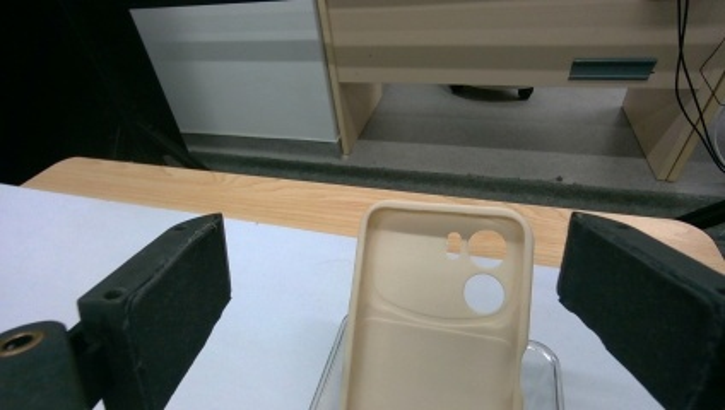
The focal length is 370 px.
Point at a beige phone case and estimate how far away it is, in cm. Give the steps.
Position in the image: (440, 299)
Edge pixels: (350, 303), (530, 315)
Apparent span = √((530 - 350)² + (315 - 303)²) = 180 px
Real span ≈ 8.1 cm
Distance = focal length × real span / apparent span = 370 × 8.1 / 180 = 16.6 cm
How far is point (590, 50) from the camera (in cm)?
107.4
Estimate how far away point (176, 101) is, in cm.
163.1
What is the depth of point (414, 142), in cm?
161.8
